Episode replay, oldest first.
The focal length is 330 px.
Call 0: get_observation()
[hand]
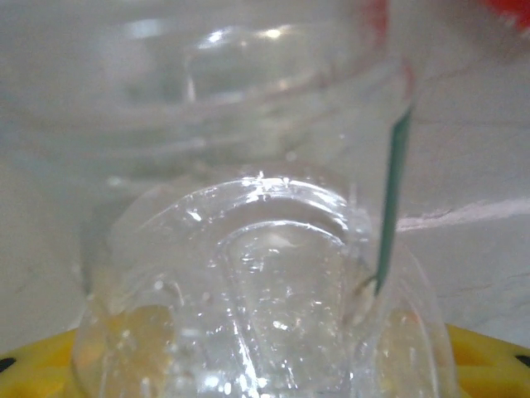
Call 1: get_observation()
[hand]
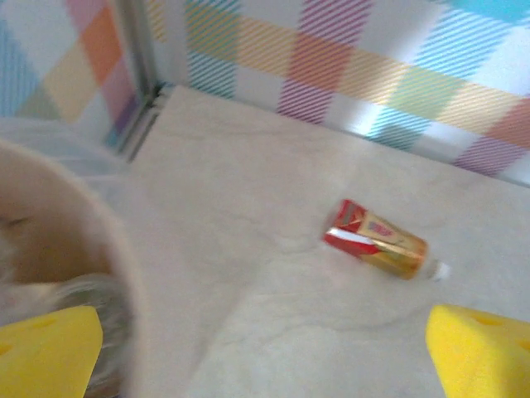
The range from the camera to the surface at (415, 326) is 46.5 centimetres.
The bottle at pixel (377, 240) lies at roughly 44.9 centimetres from the camera.
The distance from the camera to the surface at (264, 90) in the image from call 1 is 58.8 centimetres.
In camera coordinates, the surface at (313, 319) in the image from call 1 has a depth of 45.1 centimetres.
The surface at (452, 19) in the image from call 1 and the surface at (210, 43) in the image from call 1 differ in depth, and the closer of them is the surface at (452, 19) in the image from call 1.
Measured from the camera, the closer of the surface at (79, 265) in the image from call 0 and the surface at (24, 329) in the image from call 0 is the surface at (24, 329) in the image from call 0.
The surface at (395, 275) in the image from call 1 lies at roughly 47.3 centimetres from the camera.
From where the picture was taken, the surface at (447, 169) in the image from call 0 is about 13.7 centimetres away.
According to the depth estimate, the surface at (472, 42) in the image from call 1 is 42.9 centimetres from the camera.
